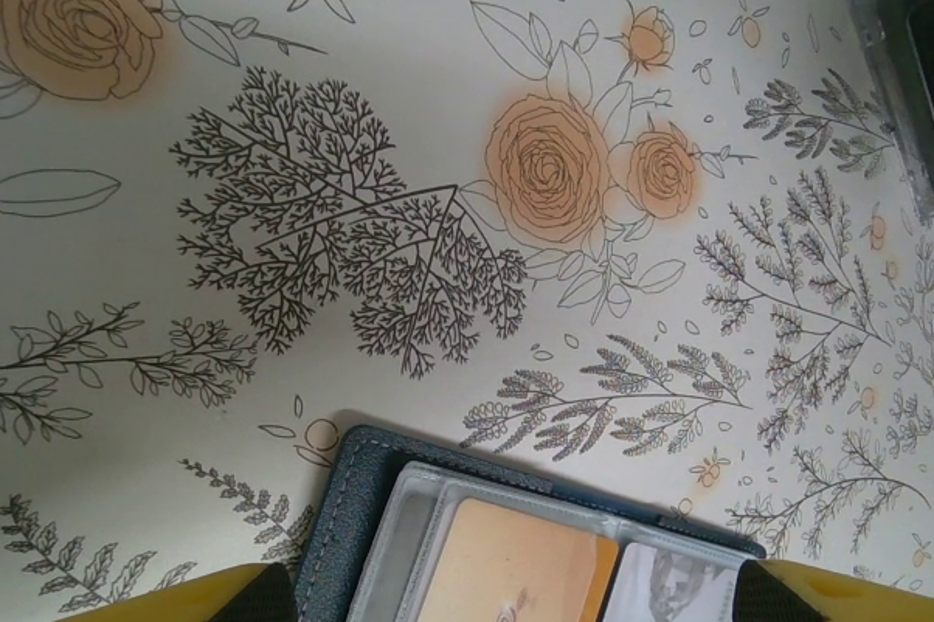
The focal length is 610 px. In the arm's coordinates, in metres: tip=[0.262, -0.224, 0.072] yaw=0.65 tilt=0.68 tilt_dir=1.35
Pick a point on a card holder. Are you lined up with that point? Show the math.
Card holder: pixel (374, 456)
Where the gripper would land if lowered straight down: (397, 517)
Offset right in the image ~ -0.003 m
Offset up in the image ~ 0.014 m
Image right, in the arm's axes = (cos(yaw), sin(yaw)) = (cos(0.65), sin(0.65)) = (0.796, 0.605)
Image up, in the arm's axes = (-sin(yaw), cos(yaw)) = (-0.605, 0.796)
Move = offset right * image right + offset up * image up = -0.003 * (0.796, 0.605) + 0.014 * (-0.605, 0.796) = (-0.011, 0.009) m
New position = tip + move = (0.262, -0.224) + (-0.011, 0.009) = (0.251, -0.215) m
Length of the move = sqrt((-0.011)**2 + 0.009**2) = 0.014 m
Lined up (within 0.02 m)? 0.014 < 0.02, so yes
